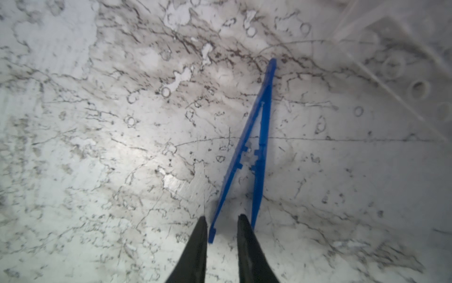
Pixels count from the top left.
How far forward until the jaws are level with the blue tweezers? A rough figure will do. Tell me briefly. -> 3 cm in the pointing direction.
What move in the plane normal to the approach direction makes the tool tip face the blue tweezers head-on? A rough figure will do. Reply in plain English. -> 3 cm to the right and 6 cm up, then it's aligned.
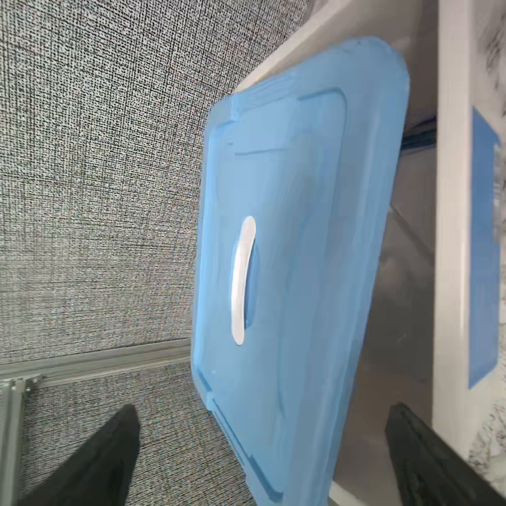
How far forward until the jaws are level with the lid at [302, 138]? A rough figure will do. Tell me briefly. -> 15 cm in the pointing direction.
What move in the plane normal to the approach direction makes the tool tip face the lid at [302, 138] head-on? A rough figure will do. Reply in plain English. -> 3 cm to the right and 7 cm up, then it's aligned.
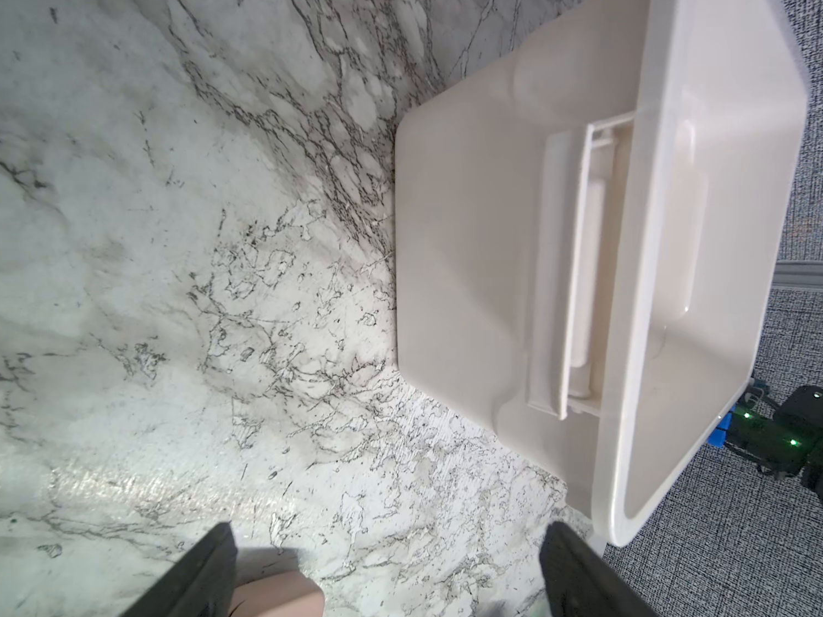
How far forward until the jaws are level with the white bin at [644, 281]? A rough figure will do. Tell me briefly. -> 6 cm in the pointing direction.
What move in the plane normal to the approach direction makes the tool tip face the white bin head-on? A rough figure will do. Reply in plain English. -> 9 cm to the right and 5 cm up, then it's aligned.
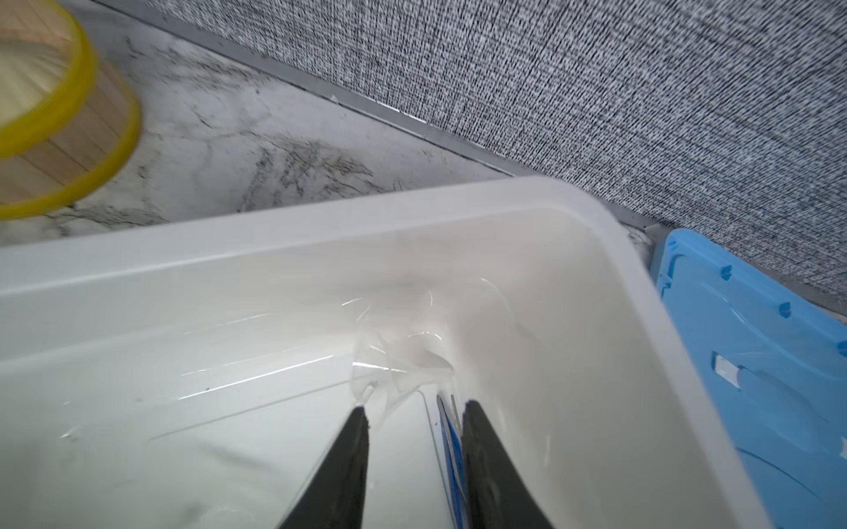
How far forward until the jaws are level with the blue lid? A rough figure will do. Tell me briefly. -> 19 cm in the pointing direction.
